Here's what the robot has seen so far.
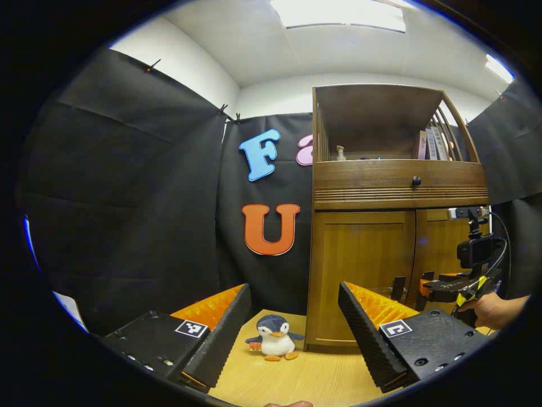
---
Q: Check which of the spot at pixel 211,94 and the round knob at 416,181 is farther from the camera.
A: spot at pixel 211,94
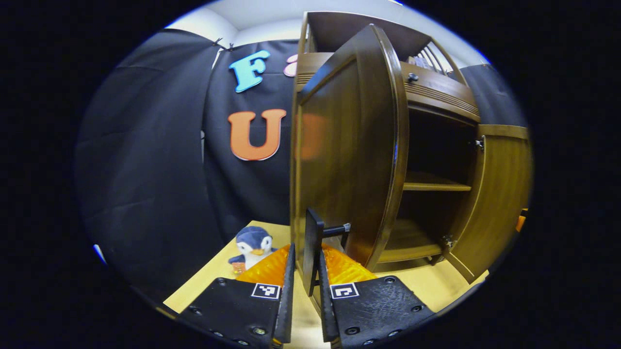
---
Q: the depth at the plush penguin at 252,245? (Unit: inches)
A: 13.9
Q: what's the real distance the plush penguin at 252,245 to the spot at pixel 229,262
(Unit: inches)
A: 5.2
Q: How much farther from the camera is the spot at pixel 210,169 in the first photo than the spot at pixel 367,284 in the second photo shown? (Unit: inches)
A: 35.9
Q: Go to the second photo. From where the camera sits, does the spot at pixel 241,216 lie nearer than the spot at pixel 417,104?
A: no
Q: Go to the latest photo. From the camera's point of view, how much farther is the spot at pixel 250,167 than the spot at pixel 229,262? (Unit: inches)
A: 18.5
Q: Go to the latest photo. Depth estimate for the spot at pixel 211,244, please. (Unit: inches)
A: 28.7
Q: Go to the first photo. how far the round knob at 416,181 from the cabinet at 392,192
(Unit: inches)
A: 3.3
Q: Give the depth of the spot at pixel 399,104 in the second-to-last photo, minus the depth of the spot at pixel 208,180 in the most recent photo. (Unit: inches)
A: -8.2
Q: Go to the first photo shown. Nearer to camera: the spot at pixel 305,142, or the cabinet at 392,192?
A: cabinet at 392,192
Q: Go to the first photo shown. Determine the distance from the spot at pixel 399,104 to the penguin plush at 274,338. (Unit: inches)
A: 46.8
